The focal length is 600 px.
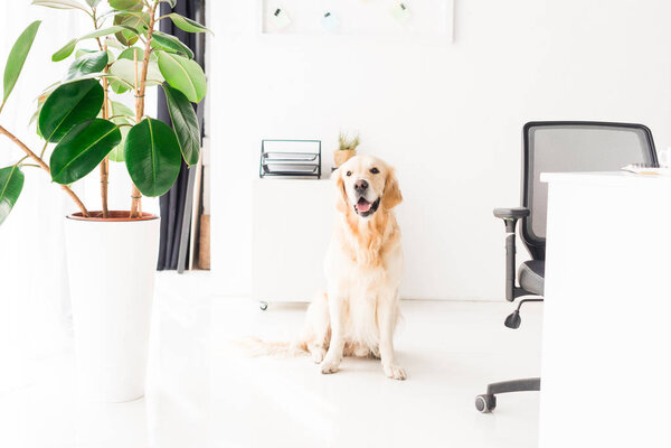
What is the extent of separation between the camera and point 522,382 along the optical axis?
6.19ft

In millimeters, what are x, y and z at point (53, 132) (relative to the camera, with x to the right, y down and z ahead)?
(-794, -256, 1686)

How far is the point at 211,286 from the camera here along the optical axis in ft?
11.5

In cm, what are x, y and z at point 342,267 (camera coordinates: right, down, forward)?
(3, 16, 227)

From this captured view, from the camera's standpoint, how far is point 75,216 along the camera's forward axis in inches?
76.4

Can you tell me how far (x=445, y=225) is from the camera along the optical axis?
138 inches

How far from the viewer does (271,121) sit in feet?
11.3

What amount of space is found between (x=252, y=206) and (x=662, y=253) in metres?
2.29

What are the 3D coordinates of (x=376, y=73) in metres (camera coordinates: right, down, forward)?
(0.23, -0.86, 3.42)

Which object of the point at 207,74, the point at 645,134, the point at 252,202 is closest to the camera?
the point at 645,134

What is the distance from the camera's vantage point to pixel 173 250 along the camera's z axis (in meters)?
4.13

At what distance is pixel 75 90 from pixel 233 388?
3.57ft

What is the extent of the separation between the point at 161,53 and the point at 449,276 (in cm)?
224

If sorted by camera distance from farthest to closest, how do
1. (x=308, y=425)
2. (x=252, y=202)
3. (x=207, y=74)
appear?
(x=207, y=74) → (x=252, y=202) → (x=308, y=425)

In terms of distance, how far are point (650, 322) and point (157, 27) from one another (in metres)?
3.59

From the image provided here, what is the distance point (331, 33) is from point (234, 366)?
6.50 ft

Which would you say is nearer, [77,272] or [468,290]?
[77,272]

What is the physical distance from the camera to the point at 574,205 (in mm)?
1259

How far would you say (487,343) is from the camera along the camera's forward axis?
2.70 meters

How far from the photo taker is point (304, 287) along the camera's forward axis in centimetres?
314

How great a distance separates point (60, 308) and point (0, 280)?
41 cm

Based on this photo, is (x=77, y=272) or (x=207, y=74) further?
(x=207, y=74)

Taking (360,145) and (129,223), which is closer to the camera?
(129,223)
